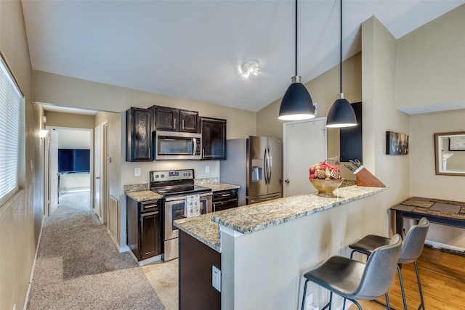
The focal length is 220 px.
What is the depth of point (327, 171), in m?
1.940
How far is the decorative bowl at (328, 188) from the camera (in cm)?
190.9
